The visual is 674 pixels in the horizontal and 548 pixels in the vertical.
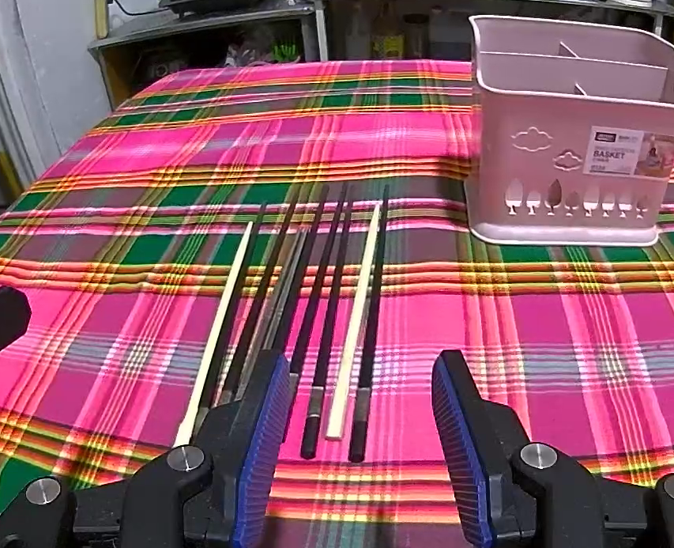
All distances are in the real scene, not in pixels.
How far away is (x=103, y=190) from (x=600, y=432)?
0.466m

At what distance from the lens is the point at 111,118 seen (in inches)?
24.11

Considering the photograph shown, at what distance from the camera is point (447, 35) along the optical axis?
150.3cm

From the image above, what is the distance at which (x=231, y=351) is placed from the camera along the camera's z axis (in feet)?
0.915

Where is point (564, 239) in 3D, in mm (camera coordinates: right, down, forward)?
(161, -23, 319)

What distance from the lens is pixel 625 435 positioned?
20.5cm

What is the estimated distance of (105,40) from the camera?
1297mm

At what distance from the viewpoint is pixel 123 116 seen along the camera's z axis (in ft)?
2.017

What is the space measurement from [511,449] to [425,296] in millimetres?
215

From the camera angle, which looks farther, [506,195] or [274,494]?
[506,195]

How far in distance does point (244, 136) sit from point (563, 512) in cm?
49.8

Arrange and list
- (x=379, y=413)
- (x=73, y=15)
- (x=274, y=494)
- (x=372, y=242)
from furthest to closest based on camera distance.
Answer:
(x=73, y=15)
(x=372, y=242)
(x=379, y=413)
(x=274, y=494)

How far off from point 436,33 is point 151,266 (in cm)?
149.5

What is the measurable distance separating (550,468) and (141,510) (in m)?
0.069

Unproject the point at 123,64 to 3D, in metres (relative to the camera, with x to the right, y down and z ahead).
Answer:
(-0.738, -0.702, 1.439)

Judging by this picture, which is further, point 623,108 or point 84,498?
point 623,108

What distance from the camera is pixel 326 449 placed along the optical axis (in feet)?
0.735

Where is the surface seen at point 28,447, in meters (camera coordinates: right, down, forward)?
(-0.181, 0.104, 0.230)

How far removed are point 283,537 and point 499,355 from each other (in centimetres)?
14.8

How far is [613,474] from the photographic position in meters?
0.191

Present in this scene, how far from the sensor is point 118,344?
0.290 m

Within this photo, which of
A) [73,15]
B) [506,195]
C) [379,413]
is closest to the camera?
[379,413]

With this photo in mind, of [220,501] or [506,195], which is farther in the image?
[506,195]
